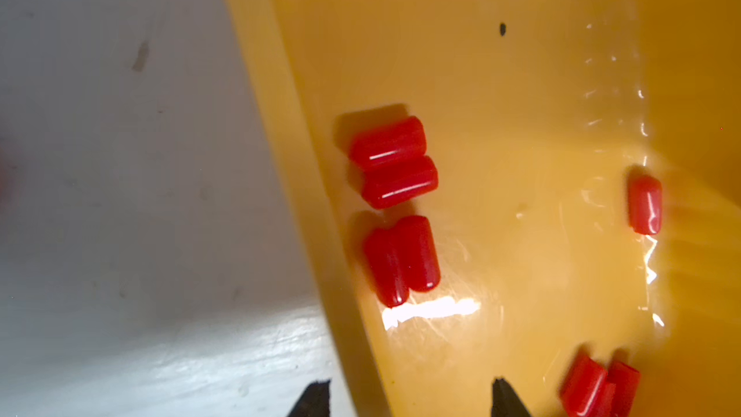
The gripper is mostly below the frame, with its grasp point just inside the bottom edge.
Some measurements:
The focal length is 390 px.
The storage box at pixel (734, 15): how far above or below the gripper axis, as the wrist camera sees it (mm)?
Offset is 74 millimetres up.
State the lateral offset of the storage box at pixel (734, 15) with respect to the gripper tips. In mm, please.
That's 108 millimetres right.
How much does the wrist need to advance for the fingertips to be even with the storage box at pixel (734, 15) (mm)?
About 77 millimetres, forward only.
